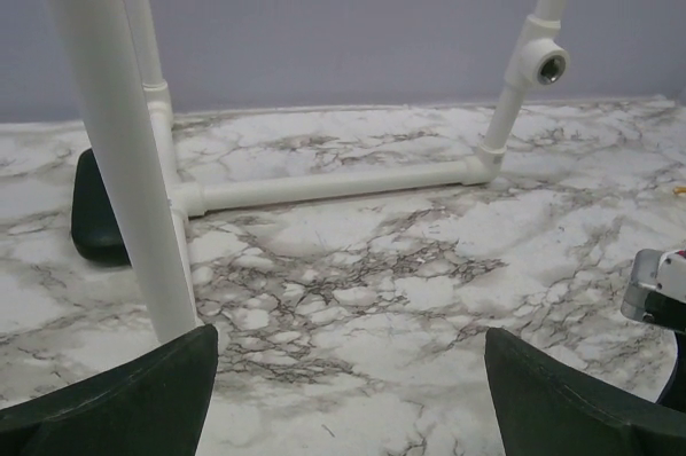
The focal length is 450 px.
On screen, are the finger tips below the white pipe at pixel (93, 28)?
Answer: yes
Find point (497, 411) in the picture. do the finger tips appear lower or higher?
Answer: higher
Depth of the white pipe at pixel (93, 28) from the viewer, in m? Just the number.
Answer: 0.154
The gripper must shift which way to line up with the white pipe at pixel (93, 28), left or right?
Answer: left
